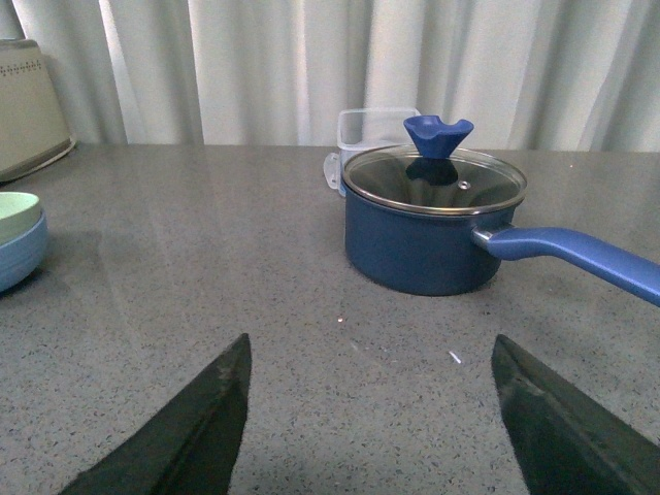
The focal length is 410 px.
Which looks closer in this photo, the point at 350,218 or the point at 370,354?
the point at 370,354

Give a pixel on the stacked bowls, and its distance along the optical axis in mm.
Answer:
(18, 248), 352 mm

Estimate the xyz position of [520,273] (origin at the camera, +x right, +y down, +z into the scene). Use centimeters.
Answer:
(18.8, 2.1, 40.6)

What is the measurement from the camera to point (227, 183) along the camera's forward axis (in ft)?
2.03

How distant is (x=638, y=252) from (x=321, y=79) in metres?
0.54

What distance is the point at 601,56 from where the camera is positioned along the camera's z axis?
675mm

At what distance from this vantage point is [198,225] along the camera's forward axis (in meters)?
0.50

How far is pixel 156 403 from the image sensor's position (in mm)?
274

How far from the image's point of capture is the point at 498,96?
713 millimetres

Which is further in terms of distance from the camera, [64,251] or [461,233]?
[64,251]

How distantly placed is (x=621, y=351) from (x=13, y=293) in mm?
528

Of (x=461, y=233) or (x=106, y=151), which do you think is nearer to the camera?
(x=461, y=233)

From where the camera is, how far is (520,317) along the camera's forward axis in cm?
35.0

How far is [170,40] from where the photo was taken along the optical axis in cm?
72.1

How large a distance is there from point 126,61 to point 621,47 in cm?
83.5

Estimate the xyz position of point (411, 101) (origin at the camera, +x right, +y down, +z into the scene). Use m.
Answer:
(0.143, -0.265, 0.718)

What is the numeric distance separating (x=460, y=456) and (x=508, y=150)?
0.65 metres

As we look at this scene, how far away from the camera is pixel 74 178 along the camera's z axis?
641 millimetres

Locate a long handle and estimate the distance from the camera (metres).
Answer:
(579, 256), 0.261 metres
